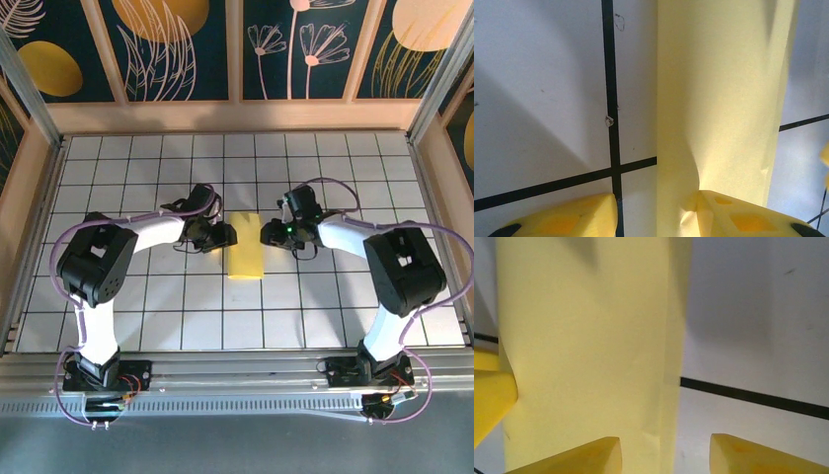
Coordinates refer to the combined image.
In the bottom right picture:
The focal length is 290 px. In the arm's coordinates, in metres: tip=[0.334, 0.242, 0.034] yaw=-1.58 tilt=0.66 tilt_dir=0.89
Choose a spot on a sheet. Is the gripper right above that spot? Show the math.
Sheet: pixel (585, 310)
Going straight down, the gripper lands at: (692, 430)
Gap right in the picture ≈ -0.050 m
Gap up in the picture ≈ 0.048 m
Picture right, in the arm's axes = (cos(yaw), sin(yaw)) = (cos(-1.58), sin(-1.58)) = (-0.009, -1.000)
Picture up, in the arm's axes = (-sin(yaw), cos(yaw)) = (1.000, -0.009)
Move = gap right × picture right + gap up × picture up = -0.050 × (-0.009, -1.000) + 0.048 × (1.000, -0.009) = (0.048, 0.050) m
Target = tip + move = (0.334, 0.242) + (0.048, 0.050) = (0.382, 0.292) m
Length of the move = √(0.048² + 0.050²) = 0.069 m
Lined up (within 0.02 m)? 0.069 ≥ 0.02, so no
